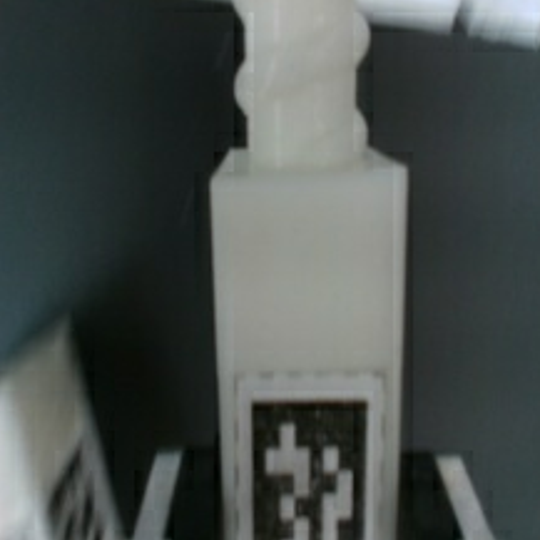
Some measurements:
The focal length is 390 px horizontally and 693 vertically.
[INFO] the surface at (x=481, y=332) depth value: 13 cm.
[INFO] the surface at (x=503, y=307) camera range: 13 cm.
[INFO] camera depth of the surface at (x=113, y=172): 13 cm.
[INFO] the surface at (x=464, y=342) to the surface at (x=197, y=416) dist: 9 cm.
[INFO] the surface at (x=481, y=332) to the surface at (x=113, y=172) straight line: 13 cm.
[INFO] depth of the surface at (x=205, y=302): 13 cm.
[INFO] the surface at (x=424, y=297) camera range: 13 cm.
